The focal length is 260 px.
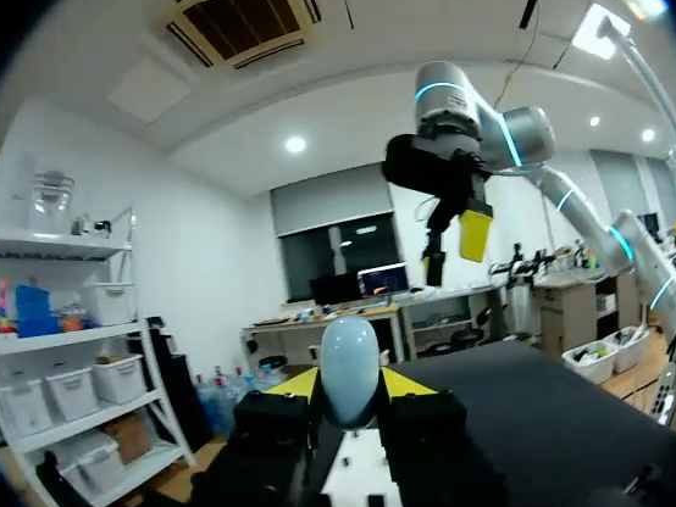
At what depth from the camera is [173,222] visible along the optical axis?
6.561 ft

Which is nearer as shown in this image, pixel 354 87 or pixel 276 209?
pixel 354 87

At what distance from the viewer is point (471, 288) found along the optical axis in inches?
95.03

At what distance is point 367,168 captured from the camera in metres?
3.202

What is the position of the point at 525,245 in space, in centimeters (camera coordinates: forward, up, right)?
(250.1, 14.1, 224.5)

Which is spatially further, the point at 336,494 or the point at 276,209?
the point at 276,209

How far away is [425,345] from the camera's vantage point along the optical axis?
2566 millimetres

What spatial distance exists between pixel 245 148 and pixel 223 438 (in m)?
2.530

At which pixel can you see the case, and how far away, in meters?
(349, 368), 0.086 meters

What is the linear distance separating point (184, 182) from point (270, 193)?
1427mm

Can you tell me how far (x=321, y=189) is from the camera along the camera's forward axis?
333.0 cm

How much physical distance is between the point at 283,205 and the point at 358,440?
334.7 centimetres

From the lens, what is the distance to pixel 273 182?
317.0cm

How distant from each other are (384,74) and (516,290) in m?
2.333

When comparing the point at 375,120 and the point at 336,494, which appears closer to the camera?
the point at 336,494

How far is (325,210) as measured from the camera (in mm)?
3301

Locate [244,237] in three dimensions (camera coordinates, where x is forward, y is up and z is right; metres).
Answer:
(3.094, 0.220, -1.176)

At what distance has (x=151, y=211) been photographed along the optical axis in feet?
5.777
